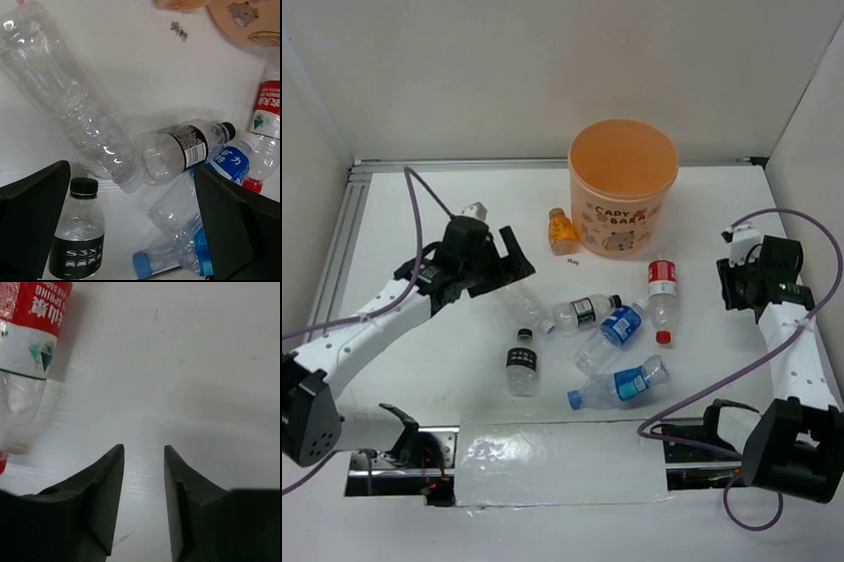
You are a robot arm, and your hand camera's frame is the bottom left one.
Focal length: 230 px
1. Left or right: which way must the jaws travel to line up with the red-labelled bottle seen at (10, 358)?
left
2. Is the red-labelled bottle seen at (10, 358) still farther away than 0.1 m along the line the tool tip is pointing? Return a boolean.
False
